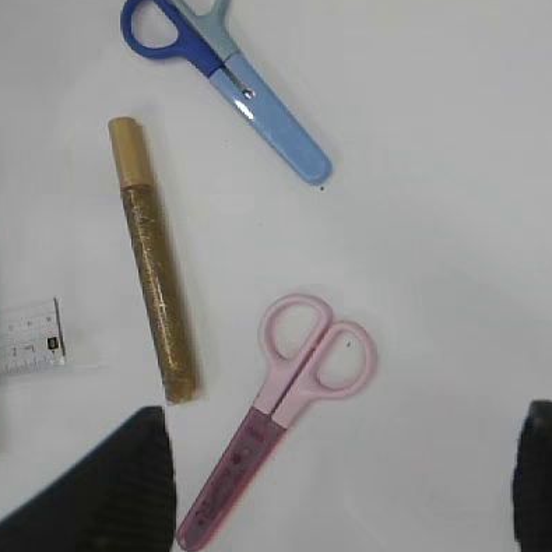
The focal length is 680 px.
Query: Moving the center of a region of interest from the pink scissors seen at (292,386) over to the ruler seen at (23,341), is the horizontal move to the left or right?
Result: Left.
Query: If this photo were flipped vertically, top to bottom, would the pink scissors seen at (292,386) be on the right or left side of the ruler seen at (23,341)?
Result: Right.
